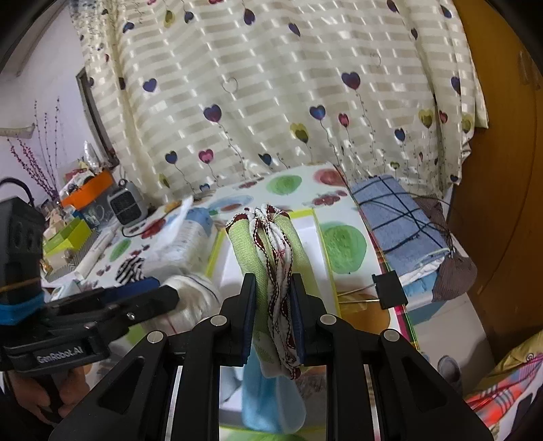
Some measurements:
the shared green-rimmed box @ x=306, y=233 z-depth: 318 mm.
the point at x=381, y=317 vs the point at x=179, y=157 farther: The point at x=179, y=157.
depth difference (the point at x=209, y=81 farther than the point at x=201, y=329): 428 mm.
sensor-to-point at x=137, y=303 distance: 106 mm.
estimated 3D distance, the shared green-rimmed box @ x=306, y=233 to the point at x=250, y=319: 244 mm.
depth to the point at x=228, y=315: 84 mm.
the point at x=250, y=319 depth (from camera): 84 mm.
true distance the point at x=209, y=81 to the point at x=381, y=317: 692 mm.
